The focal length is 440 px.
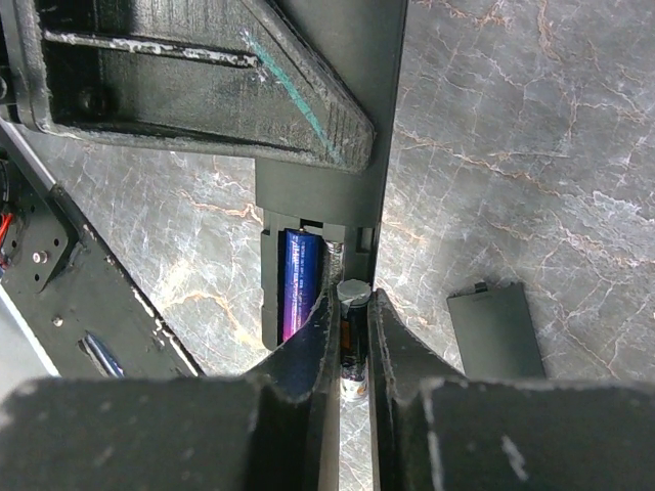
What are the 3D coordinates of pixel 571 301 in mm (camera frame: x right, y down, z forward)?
(116, 27, 201)

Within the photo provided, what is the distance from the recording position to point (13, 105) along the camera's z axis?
4.62 inches

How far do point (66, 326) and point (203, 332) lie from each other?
14.1cm

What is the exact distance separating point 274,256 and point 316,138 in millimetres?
44

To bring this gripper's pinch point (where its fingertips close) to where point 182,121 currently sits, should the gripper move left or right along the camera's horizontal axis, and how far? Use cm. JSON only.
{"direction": "left", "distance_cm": 4.8}

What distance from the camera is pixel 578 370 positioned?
0.201 meters

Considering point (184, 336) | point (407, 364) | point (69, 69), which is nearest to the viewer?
point (407, 364)

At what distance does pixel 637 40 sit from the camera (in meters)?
0.183

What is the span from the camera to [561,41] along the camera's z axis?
0.649 feet

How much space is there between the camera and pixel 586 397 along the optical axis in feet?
0.104

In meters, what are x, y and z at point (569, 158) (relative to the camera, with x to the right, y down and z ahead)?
(0.113, -0.041, 0.199)

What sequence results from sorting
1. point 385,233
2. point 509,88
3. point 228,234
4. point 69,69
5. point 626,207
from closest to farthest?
1. point 69,69
2. point 626,207
3. point 509,88
4. point 385,233
5. point 228,234

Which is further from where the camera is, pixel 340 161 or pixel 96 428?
pixel 340 161

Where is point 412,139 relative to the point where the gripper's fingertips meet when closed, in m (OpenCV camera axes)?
(0.036, -0.074, 0.084)

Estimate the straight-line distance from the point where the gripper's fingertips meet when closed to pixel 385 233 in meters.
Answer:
0.100

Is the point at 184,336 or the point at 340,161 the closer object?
the point at 340,161

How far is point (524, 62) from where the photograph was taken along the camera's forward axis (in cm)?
20.6

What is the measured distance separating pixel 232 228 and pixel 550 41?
0.685 ft

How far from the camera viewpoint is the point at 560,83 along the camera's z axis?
0.199m

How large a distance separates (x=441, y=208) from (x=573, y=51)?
0.310ft

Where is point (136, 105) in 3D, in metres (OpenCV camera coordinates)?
(-0.051, -0.037, 0.122)

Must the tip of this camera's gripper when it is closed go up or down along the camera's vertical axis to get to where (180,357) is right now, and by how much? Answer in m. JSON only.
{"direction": "down", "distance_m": 0.062}

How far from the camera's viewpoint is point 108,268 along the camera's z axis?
35.0 cm

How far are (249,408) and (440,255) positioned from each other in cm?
20.6

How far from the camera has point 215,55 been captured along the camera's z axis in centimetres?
10.9

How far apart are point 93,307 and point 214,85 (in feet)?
0.989

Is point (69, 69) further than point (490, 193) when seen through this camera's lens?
No
